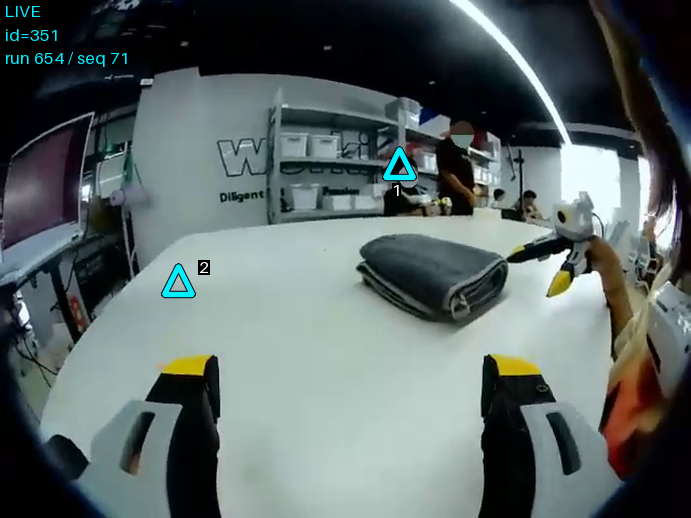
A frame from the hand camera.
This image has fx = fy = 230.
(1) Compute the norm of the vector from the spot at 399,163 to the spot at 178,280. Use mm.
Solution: 1835 millimeters
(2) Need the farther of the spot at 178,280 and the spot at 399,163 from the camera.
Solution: the spot at 399,163
